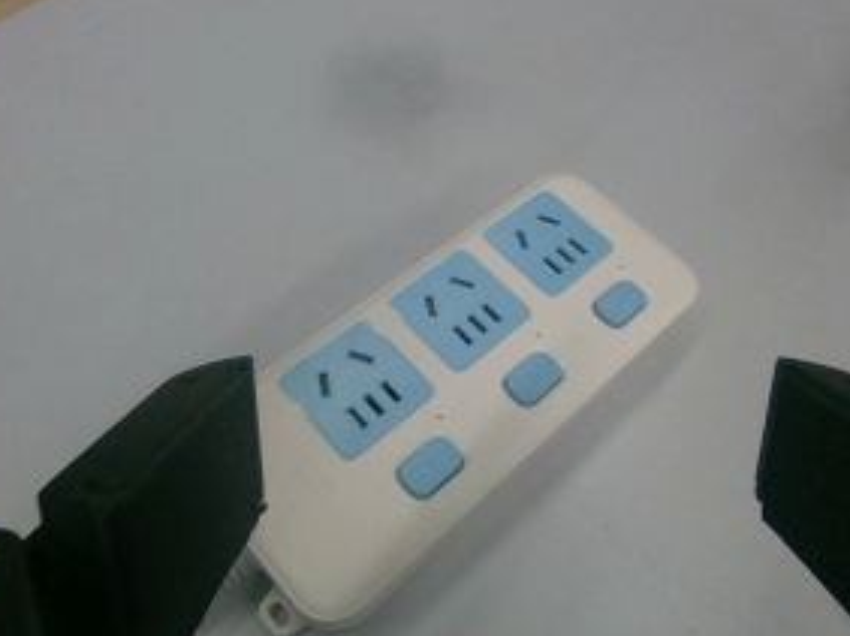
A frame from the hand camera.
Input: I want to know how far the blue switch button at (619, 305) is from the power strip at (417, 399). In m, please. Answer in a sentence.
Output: The straight-line distance between the blue switch button at (619, 305) and the power strip at (417, 399) is 0.074 metres.
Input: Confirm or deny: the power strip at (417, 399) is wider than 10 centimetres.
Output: No
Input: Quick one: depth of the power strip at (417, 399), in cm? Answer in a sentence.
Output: From the viewpoint of this photo, the power strip at (417, 399) is 19.4 centimetres away.
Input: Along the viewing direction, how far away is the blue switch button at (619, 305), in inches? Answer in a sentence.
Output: Relative to the camera, the blue switch button at (619, 305) sits at a depth of 8.4 inches.
